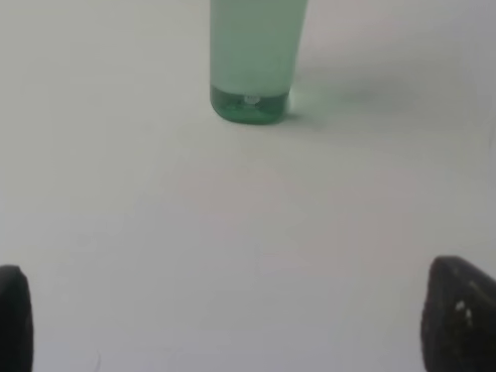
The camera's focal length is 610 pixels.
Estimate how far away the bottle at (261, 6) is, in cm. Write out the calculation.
True size ≈ 6.1 cm
Edges: (209, 4), (306, 8)
Size in the image = √((306 - 209)² + (8 - 4)²) = 97 px
Distance from the camera = focal length · true size / size in the image = 610 · 6.1 / 97 = 38.4 cm
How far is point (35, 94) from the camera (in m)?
0.48
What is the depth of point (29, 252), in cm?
39.5
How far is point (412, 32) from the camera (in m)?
0.54
